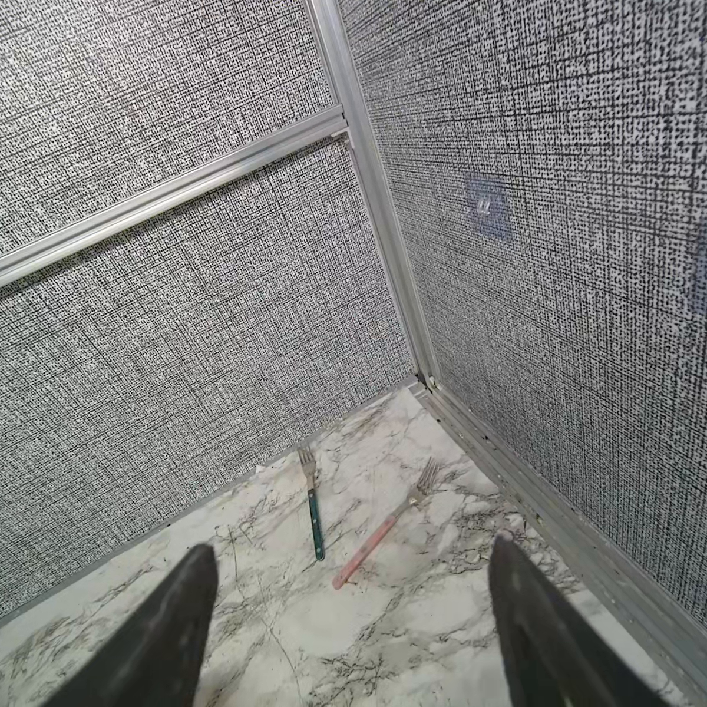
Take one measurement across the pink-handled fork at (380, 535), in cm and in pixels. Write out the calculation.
Actual size: about 22.3 cm
Edges: (338, 588), (438, 463)
Size in pixels = sqrt((438 - 338)^2 + (588 - 463)^2) = 160 px
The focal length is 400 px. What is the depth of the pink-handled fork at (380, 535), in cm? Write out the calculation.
Depth = focal length * actual size / size in pixels = 400 * 22.3 / 160 = 55.8 cm
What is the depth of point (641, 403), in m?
0.352
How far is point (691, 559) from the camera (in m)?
0.383
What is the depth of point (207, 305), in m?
0.660
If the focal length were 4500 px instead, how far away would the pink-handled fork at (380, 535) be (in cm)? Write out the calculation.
Depth = focal length * actual size / size in pixels = 4500 * 22.3 / 160 = 627.2 cm
